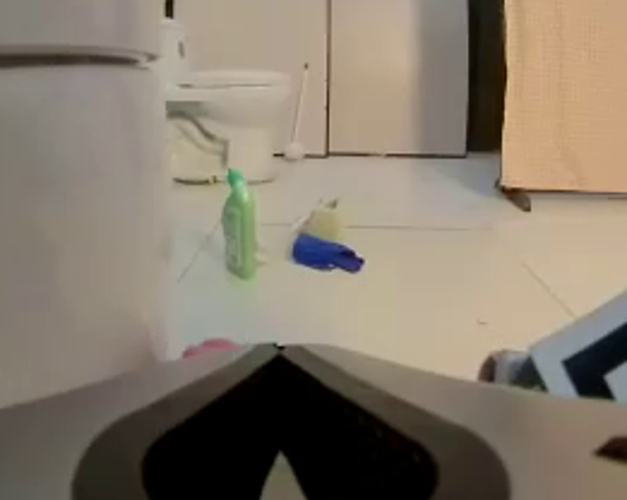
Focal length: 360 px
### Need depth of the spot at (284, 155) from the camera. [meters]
1.73 metres

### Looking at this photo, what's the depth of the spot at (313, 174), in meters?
1.53 metres

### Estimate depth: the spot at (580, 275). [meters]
0.84 metres

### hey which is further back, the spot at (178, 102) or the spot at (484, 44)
the spot at (484, 44)

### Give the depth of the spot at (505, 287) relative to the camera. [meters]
0.80 metres

